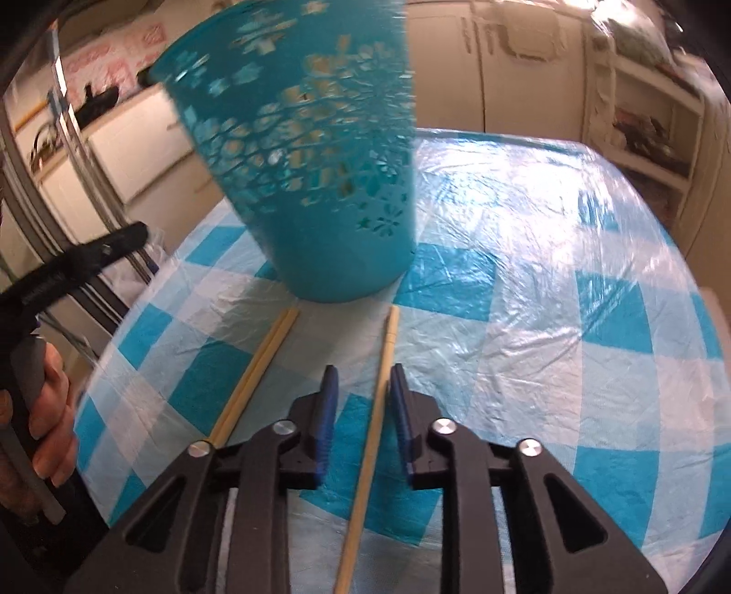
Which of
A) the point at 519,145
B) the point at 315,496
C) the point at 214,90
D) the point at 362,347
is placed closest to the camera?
the point at 214,90

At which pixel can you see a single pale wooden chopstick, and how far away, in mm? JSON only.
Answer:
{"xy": [370, 438], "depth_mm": 112}

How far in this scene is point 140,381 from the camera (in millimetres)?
157

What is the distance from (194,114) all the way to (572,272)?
217 mm

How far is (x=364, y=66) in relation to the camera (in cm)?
7.3

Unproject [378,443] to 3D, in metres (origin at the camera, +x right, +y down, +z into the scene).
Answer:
(0.006, 0.059, 0.111)

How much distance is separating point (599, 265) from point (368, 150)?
16.7cm

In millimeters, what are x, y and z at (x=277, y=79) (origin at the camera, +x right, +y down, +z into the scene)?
(-29, -73, 66)

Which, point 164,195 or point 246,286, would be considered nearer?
point 246,286

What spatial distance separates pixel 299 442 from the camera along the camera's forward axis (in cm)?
7.7

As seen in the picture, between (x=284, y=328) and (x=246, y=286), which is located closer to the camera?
(x=284, y=328)

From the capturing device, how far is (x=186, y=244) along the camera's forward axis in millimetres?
264

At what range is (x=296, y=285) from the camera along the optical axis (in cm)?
16.3

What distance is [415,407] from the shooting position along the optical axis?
3.57 inches

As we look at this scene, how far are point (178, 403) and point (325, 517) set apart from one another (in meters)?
0.115

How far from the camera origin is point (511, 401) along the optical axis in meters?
0.109

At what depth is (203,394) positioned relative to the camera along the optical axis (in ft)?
0.468

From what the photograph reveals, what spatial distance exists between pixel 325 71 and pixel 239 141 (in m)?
0.040

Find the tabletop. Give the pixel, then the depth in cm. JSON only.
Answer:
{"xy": [570, 343], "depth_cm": 11.7}
